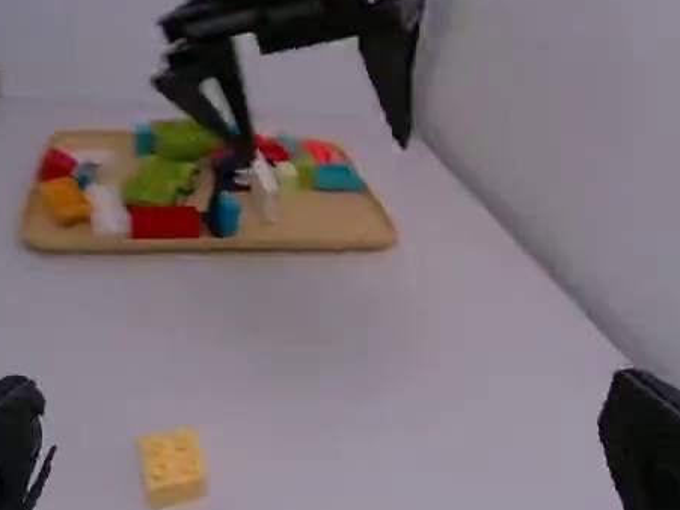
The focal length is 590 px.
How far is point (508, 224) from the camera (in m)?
0.75
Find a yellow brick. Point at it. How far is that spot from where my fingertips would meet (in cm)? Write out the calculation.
Where the fingertips would meet: at (325, 406), depth ≈ 9.5 cm
Yellow brick: at (172, 468), depth ≈ 34.1 cm
Ahead = object depth − fingertip depth = 34.1 − 9.5 = 24.6 cm
Right of the fingertips ≈ -8.7 cm
Down from the fingertips ≈ 12.7 cm
Distance = √(ahead² + right² + down²) = √(24.6² + (-8.7)² + 12.7²) = 29.0 cm
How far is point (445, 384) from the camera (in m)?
0.46
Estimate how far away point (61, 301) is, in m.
0.48
